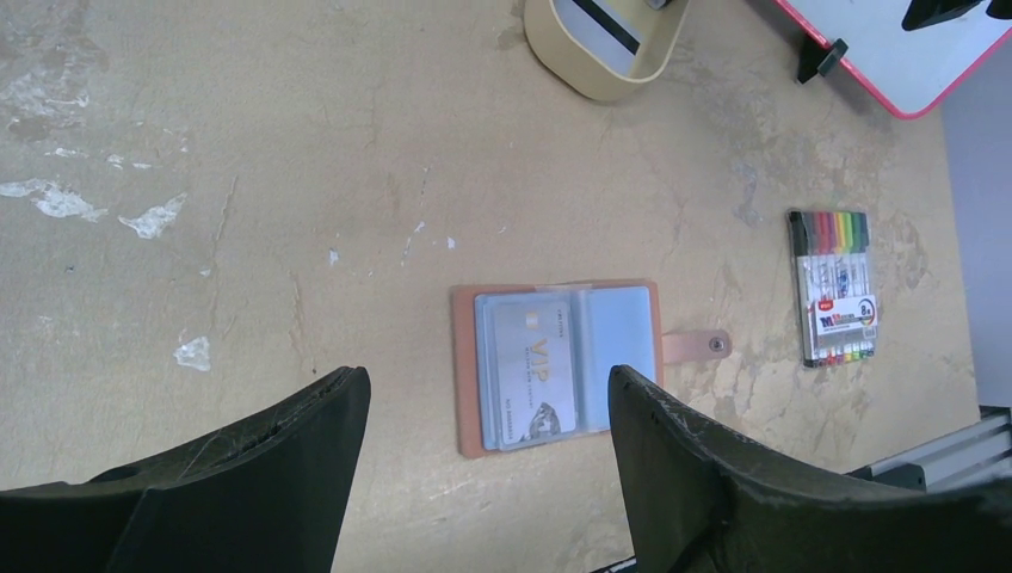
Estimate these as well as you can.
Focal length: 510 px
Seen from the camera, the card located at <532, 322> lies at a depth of 33 centimeters.
